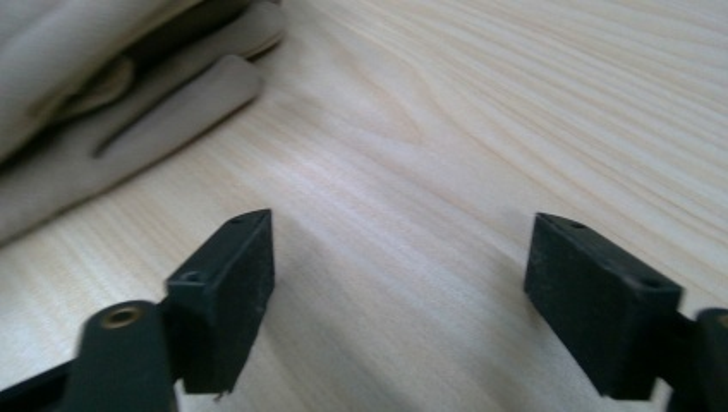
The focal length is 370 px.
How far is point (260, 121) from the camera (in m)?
0.13
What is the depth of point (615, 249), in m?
0.07
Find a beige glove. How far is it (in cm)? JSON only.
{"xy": [84, 155], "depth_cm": 11.7}
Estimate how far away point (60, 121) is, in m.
0.12
